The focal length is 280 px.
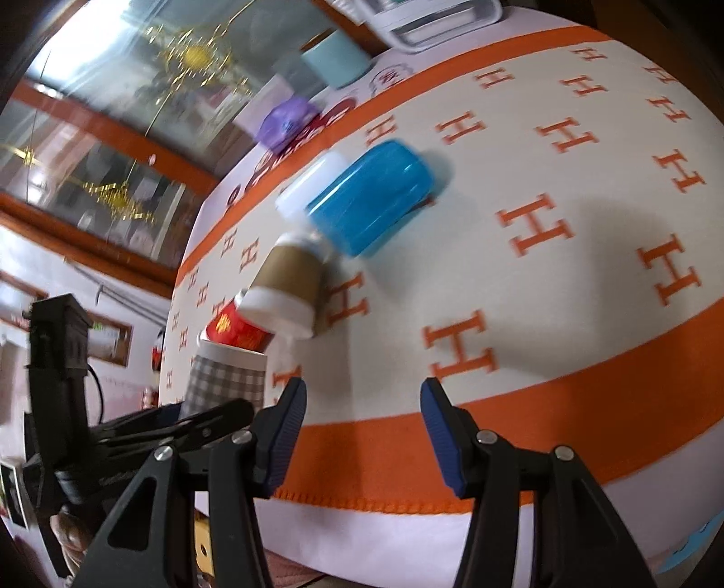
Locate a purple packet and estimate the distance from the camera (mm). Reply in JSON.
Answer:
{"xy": [284, 120], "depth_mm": 440}

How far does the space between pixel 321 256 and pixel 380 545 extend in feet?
0.863

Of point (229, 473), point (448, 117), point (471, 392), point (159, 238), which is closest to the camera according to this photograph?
point (229, 473)

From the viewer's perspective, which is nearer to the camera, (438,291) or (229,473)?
(229,473)

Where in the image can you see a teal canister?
(335, 59)

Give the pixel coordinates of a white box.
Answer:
(434,17)

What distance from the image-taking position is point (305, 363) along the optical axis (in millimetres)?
258

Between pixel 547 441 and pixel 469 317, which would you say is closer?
pixel 547 441

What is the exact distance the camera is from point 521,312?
0.522ft

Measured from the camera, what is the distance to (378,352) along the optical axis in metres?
0.216

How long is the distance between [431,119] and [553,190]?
0.589 ft

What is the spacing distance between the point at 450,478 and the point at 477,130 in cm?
29.0

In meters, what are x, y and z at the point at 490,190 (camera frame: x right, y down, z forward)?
(0.105, -0.100, 0.195)

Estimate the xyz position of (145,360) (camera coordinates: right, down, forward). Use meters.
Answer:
(-1.339, 0.303, 1.301)

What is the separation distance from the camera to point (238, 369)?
0.162 m

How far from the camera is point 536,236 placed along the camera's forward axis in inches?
6.45

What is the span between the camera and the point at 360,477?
0.188 m

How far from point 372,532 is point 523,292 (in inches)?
8.28

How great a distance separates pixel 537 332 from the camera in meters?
0.149

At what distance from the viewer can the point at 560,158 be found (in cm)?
16.1
